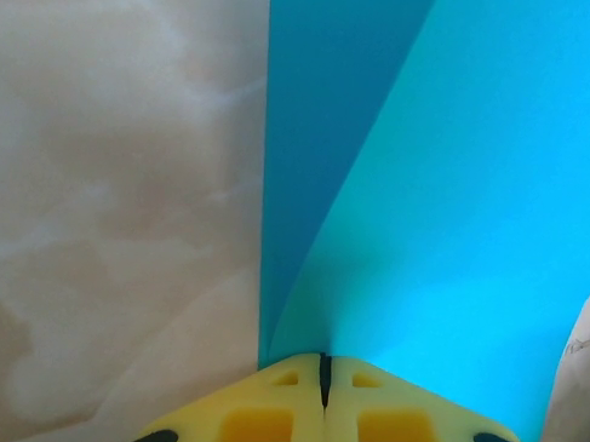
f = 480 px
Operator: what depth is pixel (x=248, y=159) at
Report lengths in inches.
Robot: Depth: 2.9in.
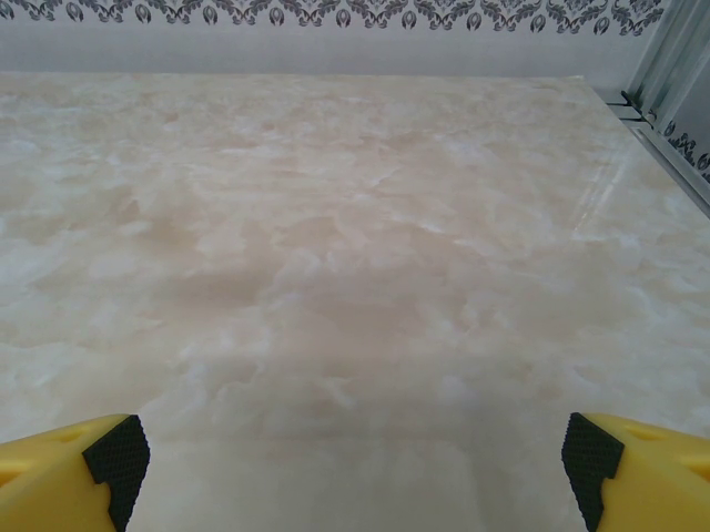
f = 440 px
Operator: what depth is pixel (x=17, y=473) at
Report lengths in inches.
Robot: Depth: 2.7in.
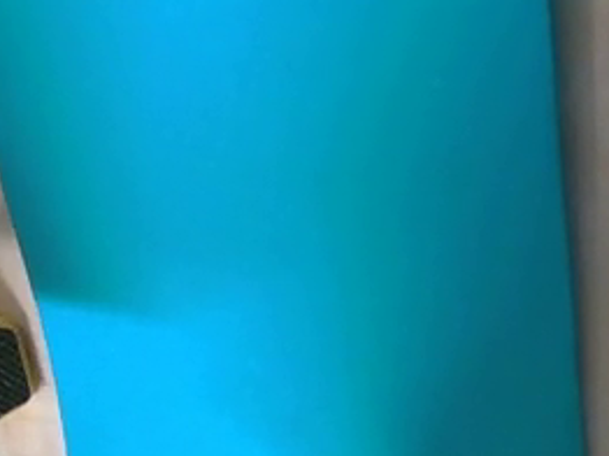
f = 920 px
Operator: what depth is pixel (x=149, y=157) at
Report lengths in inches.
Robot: Depth: 4.5in.
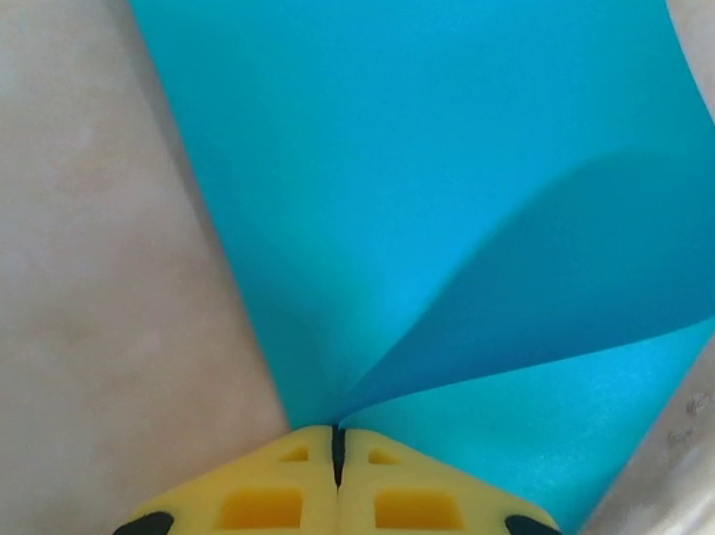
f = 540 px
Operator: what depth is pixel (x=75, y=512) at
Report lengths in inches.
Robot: Depth: 3.0in.
